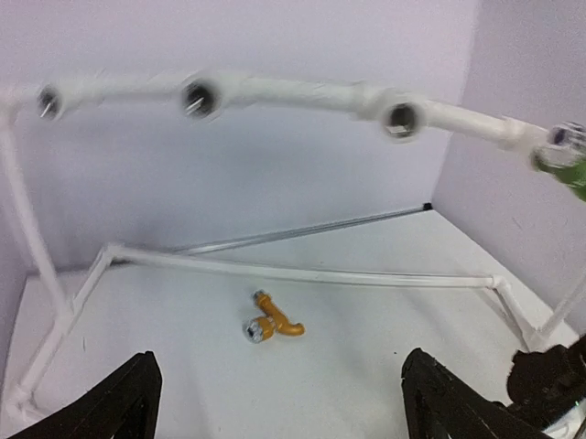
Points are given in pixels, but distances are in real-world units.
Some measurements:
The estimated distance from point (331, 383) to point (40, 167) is 63.4 cm.
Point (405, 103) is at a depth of 21.3 cm.
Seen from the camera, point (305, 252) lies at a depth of 68.1 cm.
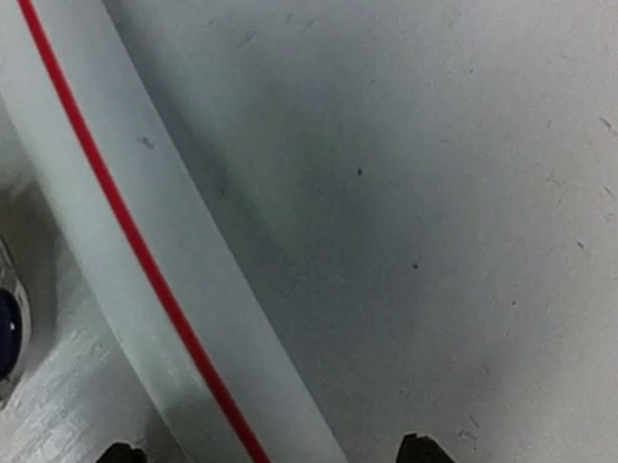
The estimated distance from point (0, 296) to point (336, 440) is 7.3 cm.
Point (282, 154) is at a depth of 10.9 cm.
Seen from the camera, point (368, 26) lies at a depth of 11.5 cm.
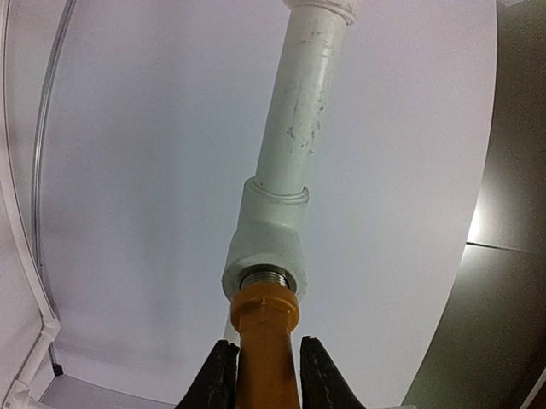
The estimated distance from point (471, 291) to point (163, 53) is 93.1 cm.
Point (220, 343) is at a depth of 8.5 cm.
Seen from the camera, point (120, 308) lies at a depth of 52.3 cm.
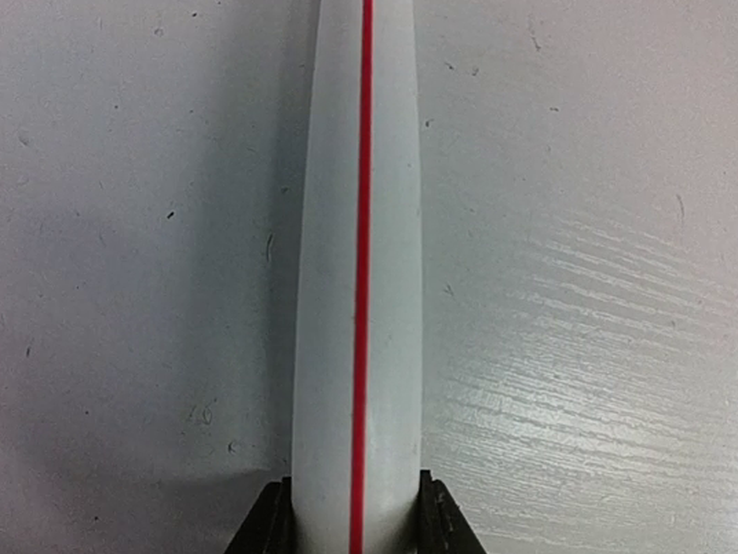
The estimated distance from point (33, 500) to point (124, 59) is 13.3 cm.
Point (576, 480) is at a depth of 10.1 cm.
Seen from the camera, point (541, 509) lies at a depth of 9.9 cm.
